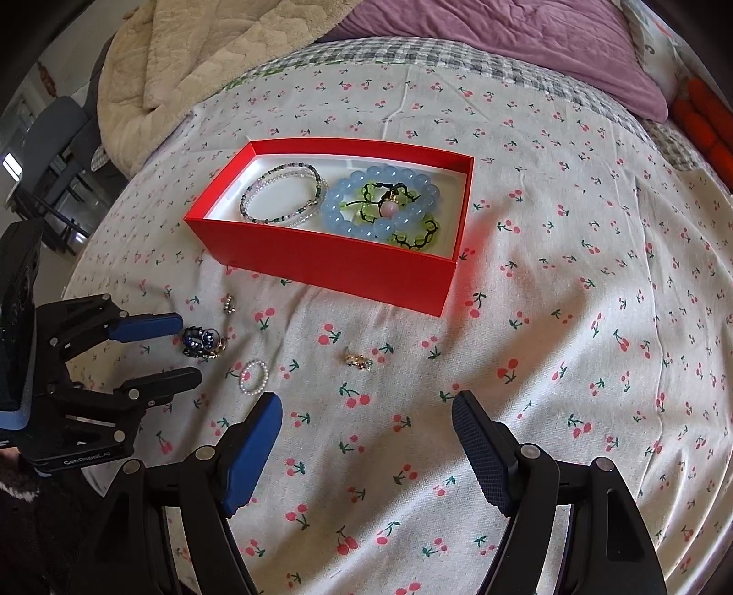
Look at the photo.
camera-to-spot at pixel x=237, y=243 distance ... 16 centimeters
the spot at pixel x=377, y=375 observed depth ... 16 centimeters
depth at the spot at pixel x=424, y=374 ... 16 centimeters
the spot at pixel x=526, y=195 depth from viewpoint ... 19 centimeters
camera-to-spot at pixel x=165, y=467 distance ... 6 centimeters
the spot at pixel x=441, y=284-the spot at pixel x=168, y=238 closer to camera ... The spot at pixel x=441, y=284
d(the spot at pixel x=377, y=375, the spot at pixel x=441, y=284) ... 6 centimeters
